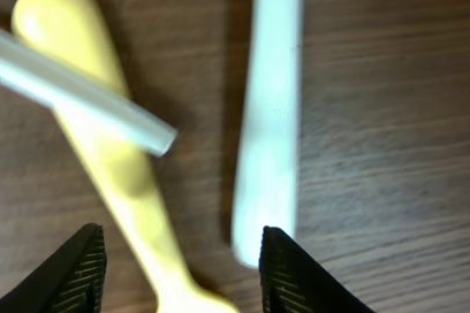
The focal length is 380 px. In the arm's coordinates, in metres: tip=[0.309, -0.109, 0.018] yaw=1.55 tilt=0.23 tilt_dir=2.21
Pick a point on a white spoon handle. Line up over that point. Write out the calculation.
White spoon handle: pixel (270, 130)
Where the gripper would land: (165, 184)
Gap right in the image: about 0.034 m
Gap up in the image: about 0.019 m
Image right, in the arm's axes = (cos(yaw), sin(yaw)) = (cos(1.55), sin(1.55)) = (0.021, 1.000)
Image up, in the arm's axes = (-sin(yaw), cos(yaw)) = (-1.000, 0.021)
Move = gap right * image right + gap up * image up = 0.034 * (0.021, 1.000) + 0.019 * (-1.000, 0.021) = (-0.018, 0.034) m
Goal = tip + move = (0.309, -0.109) + (-0.018, 0.034) = (0.291, -0.075) m
Distance to move = sqrt((-0.018)^2 + 0.034^2) = 0.038 m
Already lined up (within 0.02 m)? 0.038 >= 0.02, so no
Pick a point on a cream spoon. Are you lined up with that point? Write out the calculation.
Cream spoon: pixel (119, 159)
Where the gripper would land: (165, 184)
Gap right in the image: about -0.014 m
Gap up in the image: about 0.015 m
Image right, in the arm's axes = (cos(yaw), sin(yaw)) = (cos(1.55), sin(1.55)) = (0.021, 1.000)
Image up, in the arm's axes = (-sin(yaw), cos(yaw)) = (-1.000, 0.021)
Move = gap right * image right + gap up * image up = -0.014 * (0.021, 1.000) + 0.015 * (-1.000, 0.021) = (-0.015, -0.014) m
Goal = tip + move = (0.309, -0.109) + (-0.015, -0.014) = (0.294, -0.123) m
Distance to move = sqrt((-0.015)^2 + (-0.014)^2) = 0.021 m
Lined up (within 0.02 m)? 0.021 >= 0.02, so no
